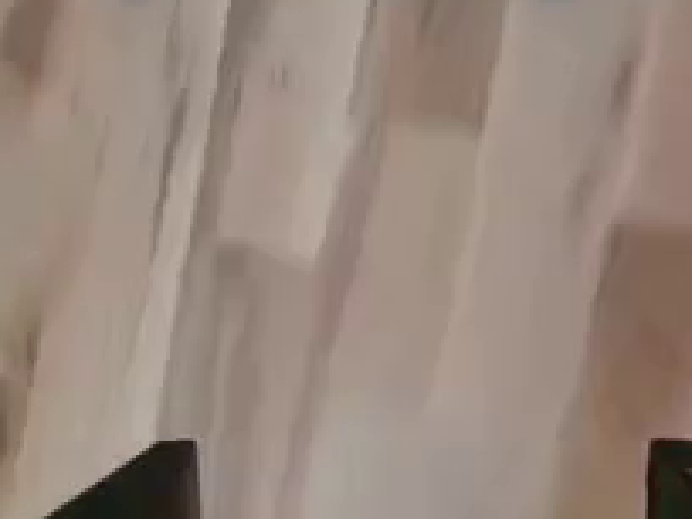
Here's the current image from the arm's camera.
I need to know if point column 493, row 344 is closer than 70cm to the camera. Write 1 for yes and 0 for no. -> 1
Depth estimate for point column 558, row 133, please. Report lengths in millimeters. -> 349mm from the camera.
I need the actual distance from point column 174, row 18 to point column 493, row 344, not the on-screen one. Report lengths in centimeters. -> roughly 14.8cm
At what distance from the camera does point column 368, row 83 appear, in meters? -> Close to 0.354m.
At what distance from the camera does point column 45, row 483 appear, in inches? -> Its depth is about 14.4in.
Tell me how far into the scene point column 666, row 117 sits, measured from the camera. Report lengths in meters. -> The camera is 0.346m from point column 666, row 117.
